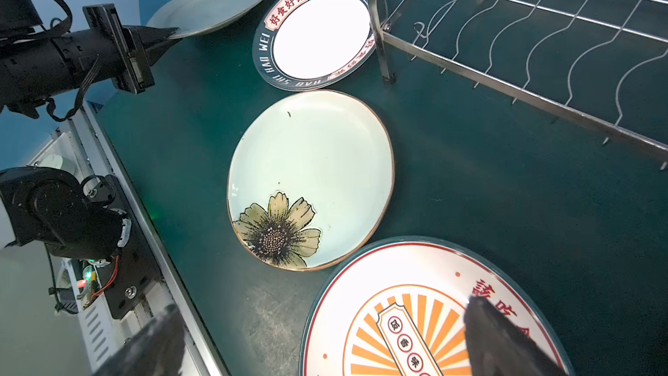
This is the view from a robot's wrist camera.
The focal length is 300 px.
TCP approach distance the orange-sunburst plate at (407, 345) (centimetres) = 9.5
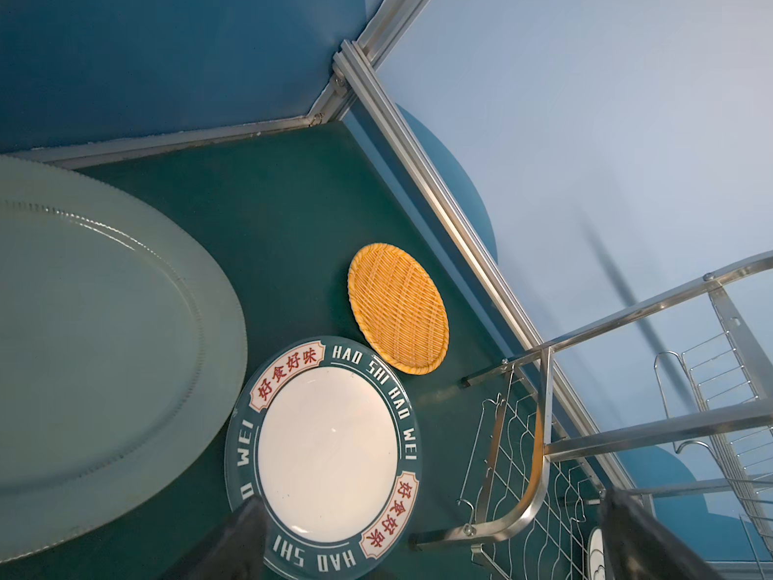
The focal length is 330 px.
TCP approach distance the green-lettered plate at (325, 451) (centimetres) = 14.7
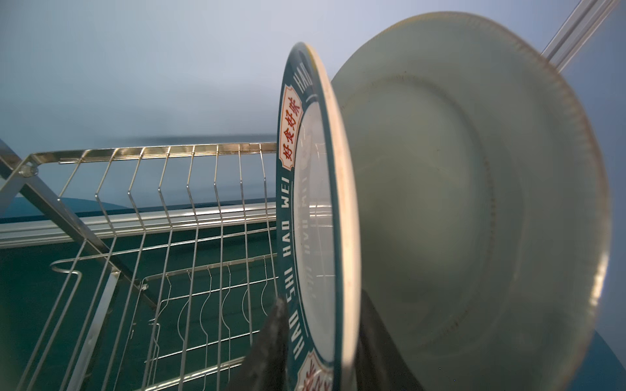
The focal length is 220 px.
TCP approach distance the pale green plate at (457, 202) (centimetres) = 2.2
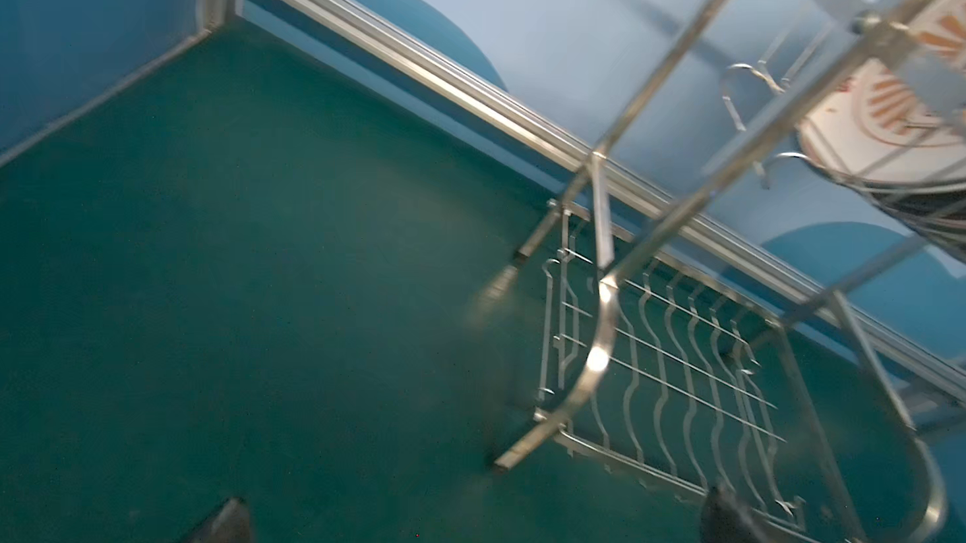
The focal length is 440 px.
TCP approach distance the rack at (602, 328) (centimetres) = 15.0
